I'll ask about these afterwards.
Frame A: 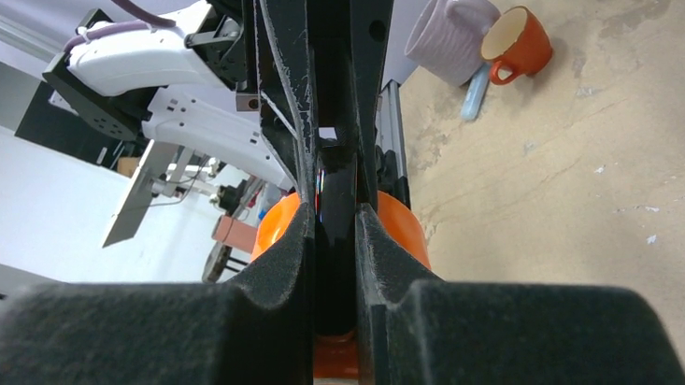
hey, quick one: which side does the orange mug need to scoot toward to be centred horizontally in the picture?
left
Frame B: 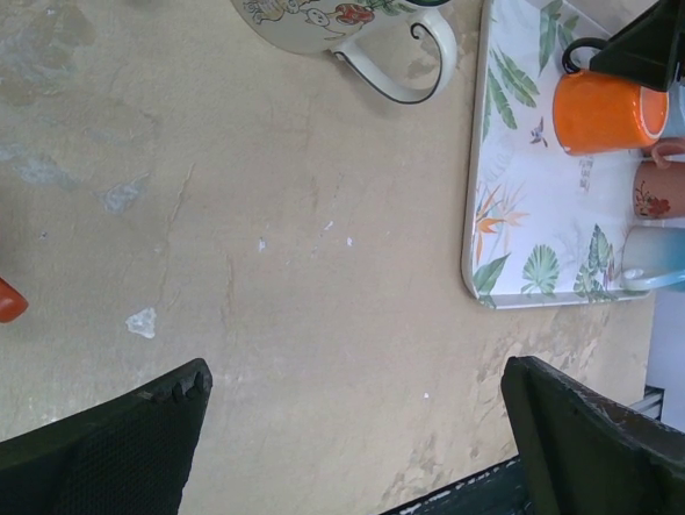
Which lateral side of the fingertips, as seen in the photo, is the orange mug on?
right
